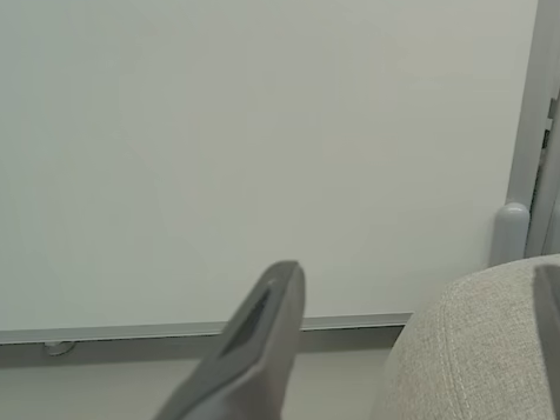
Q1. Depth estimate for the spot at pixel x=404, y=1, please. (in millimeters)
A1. 512 millimeters

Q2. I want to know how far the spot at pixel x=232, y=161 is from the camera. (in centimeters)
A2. 60.2 centimeters

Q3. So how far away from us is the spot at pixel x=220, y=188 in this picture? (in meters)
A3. 0.618 meters

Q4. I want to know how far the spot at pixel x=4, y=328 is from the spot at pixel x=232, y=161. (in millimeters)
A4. 350 millimeters

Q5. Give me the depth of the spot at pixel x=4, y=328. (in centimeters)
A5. 72.9 centimeters

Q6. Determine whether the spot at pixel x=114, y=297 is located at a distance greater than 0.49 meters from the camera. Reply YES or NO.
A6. YES

